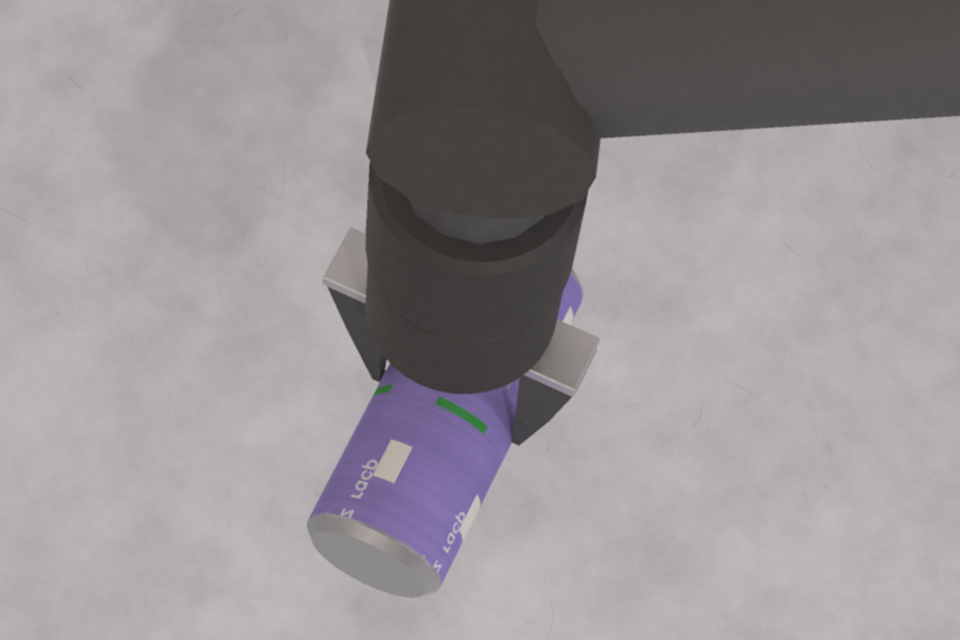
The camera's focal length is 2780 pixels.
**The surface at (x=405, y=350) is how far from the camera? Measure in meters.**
0.903 meters

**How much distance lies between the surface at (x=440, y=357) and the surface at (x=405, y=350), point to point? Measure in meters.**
0.014 meters

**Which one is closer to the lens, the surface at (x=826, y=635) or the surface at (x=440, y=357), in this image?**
the surface at (x=440, y=357)

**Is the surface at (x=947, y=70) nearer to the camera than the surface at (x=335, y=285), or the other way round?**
the surface at (x=947, y=70)

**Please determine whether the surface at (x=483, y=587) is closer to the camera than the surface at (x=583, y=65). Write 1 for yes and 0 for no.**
0

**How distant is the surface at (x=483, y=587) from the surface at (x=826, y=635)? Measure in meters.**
0.162 meters

